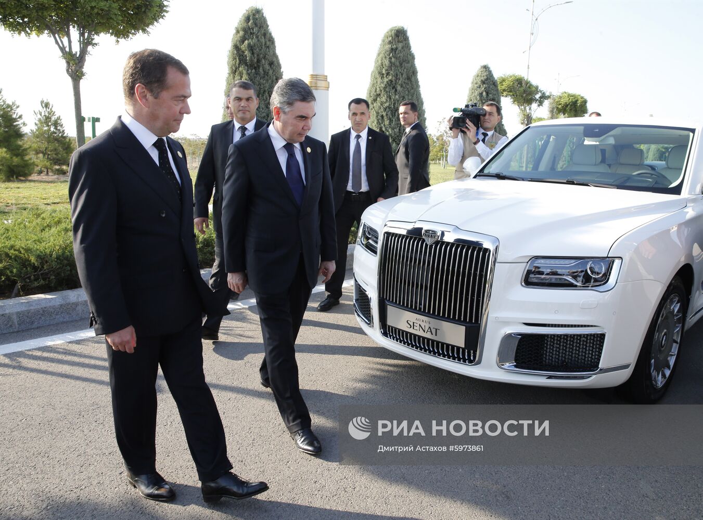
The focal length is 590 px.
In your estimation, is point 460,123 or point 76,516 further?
point 460,123

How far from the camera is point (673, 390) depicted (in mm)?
4047

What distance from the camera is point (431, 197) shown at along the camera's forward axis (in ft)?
13.9

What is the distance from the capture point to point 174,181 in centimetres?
257

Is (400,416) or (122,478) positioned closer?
(122,478)

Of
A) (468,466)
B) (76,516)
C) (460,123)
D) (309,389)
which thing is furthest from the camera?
(460,123)

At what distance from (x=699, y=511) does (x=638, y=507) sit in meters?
0.27

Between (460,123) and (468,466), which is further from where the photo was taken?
(460,123)

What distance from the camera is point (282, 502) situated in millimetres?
2762

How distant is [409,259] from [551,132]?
224cm

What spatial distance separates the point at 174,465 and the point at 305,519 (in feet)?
2.76

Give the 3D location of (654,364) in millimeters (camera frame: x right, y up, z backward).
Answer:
(1905, -658, -3705)

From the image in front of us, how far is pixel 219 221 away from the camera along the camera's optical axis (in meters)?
4.86

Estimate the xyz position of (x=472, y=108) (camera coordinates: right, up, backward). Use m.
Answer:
(1.39, 1.74, -6.78)

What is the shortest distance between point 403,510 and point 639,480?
4.06 feet

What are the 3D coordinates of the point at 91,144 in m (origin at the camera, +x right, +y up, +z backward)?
(-1.02, 0.45, -2.32)

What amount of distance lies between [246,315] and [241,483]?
310 centimetres

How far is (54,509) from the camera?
2678 millimetres

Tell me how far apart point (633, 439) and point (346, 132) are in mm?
3980

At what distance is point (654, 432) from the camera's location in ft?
11.3

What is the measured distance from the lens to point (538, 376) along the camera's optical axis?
3334 millimetres

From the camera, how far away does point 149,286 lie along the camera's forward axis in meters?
2.51

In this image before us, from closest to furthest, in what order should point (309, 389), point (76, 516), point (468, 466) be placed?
point (76, 516) → point (468, 466) → point (309, 389)
